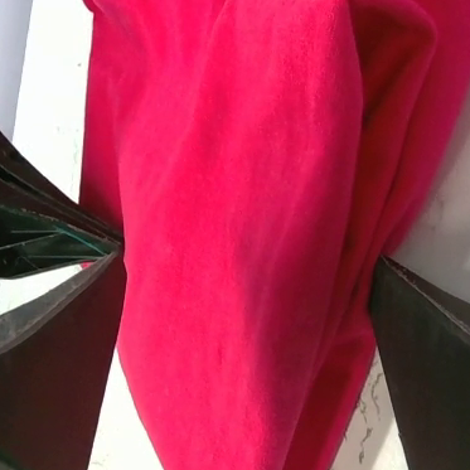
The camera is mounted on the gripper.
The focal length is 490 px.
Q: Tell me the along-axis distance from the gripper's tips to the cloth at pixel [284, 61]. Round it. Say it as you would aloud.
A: Two centimetres.
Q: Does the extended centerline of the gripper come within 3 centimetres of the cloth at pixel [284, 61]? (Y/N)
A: N.
